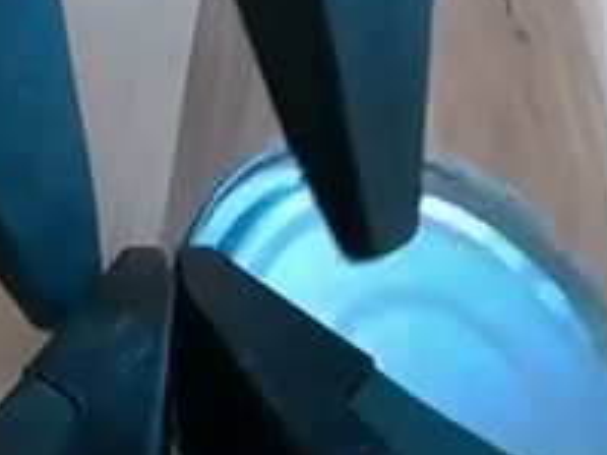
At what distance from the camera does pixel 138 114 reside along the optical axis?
0.191 meters

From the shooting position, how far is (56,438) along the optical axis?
0.212 ft

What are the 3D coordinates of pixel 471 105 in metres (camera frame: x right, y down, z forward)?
(0.033, -0.025, 0.213)

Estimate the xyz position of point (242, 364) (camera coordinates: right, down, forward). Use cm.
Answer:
(-0.5, 1.0, 7.9)

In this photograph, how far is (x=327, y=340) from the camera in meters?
0.084

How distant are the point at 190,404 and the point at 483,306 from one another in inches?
2.49

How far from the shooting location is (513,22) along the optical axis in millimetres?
226

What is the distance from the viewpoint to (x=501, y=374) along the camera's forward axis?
14.5 cm

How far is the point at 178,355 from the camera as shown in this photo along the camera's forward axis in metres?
0.091

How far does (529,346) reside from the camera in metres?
0.147

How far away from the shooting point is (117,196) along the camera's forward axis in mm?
183

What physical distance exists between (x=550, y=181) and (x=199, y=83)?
7.1 cm

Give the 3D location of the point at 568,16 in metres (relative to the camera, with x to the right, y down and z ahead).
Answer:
(0.057, -0.047, 0.230)

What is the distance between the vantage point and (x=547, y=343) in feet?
0.488

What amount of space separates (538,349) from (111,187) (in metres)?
0.079
